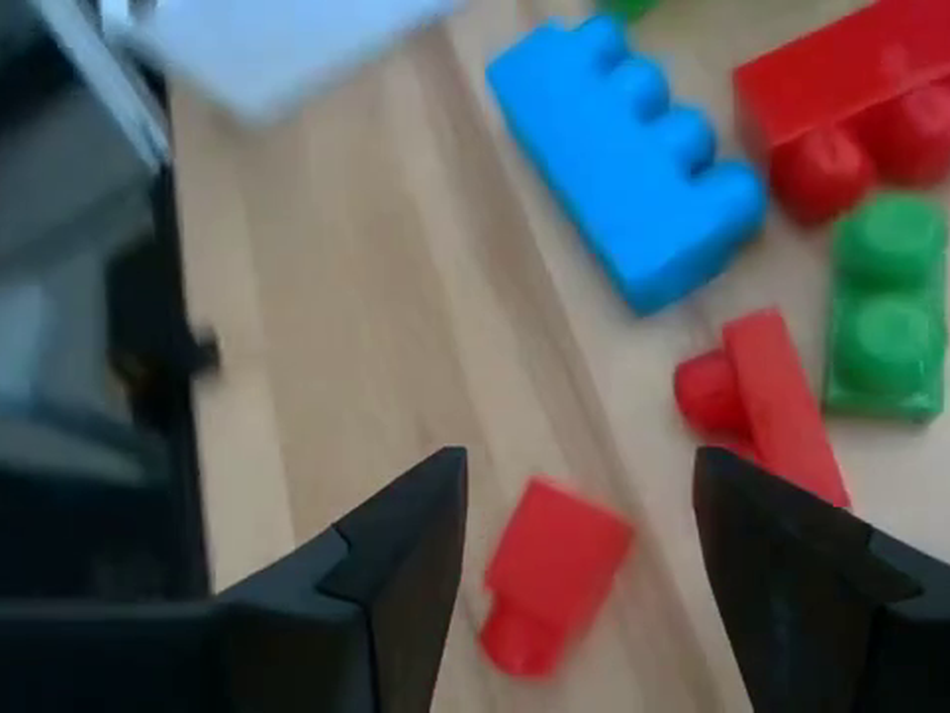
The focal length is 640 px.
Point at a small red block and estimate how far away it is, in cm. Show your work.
Position in the image: (545, 571)
Edge pixels: (502, 669), (587, 501)
Apparent span = √((587 - 502)² + (669 - 501)²) = 188 px
Real span ≈ 5.5 cm
Depth = focal length × real span / apparent span = 640 × 5.5 / 188 = 18.7 cm
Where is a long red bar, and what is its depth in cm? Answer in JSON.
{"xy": [913, 80], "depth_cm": 19.7}
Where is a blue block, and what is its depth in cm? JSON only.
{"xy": [630, 155], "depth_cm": 22.6}
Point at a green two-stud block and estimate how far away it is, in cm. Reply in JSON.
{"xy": [889, 304], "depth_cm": 17.2}
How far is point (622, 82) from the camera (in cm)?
24.0
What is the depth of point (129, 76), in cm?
37.9
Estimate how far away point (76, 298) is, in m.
0.363
